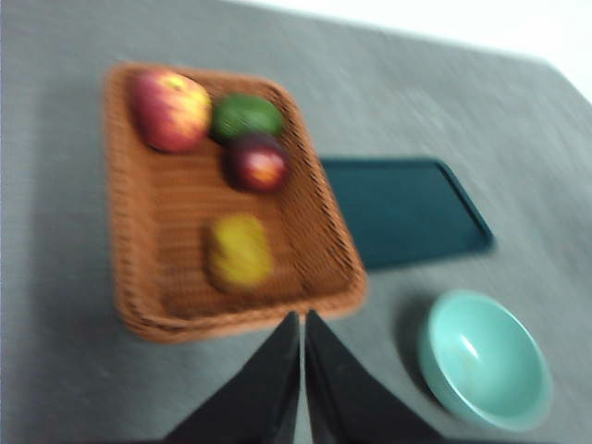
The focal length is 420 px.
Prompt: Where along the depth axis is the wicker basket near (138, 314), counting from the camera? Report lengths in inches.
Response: 11.0 in

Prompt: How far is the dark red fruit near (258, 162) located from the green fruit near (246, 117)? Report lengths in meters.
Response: 0.064 m

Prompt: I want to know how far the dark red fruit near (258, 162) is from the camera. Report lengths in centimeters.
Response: 40.4 cm

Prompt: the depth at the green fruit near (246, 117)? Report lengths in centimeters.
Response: 43.8 cm

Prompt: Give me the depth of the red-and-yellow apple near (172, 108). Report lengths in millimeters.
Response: 390 mm

